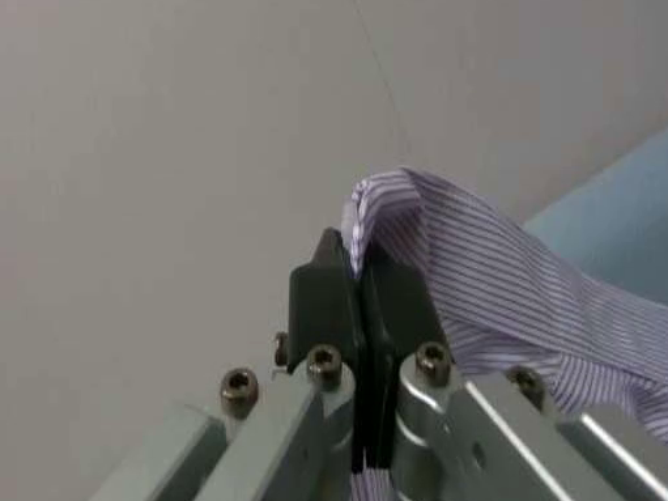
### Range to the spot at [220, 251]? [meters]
0.513 m

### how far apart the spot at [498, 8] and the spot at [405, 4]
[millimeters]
109 mm

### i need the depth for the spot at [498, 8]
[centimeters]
50.8 cm

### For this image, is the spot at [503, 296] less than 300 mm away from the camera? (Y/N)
Y

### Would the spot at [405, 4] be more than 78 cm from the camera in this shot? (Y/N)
N

